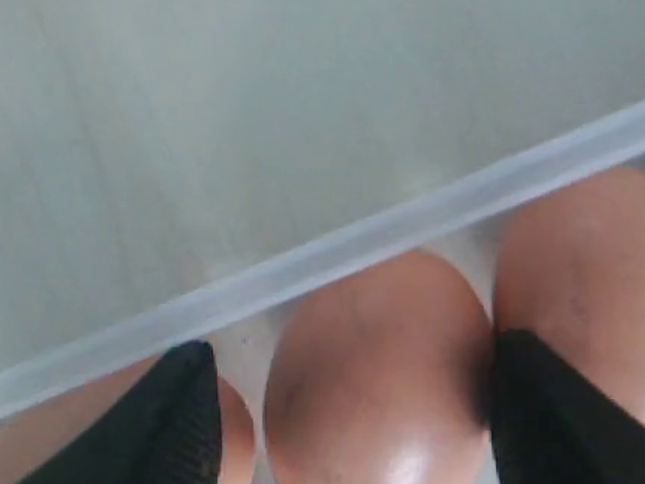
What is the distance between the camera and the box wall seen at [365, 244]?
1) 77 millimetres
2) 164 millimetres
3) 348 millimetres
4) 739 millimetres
2) 164 millimetres

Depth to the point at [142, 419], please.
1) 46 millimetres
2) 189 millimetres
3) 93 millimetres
3) 93 millimetres

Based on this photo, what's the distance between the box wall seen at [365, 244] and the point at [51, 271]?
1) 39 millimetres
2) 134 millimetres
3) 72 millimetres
3) 72 millimetres

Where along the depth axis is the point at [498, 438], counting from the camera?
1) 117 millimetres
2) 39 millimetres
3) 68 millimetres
1) 117 millimetres

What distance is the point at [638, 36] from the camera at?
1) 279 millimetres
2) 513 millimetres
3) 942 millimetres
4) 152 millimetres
4) 152 millimetres

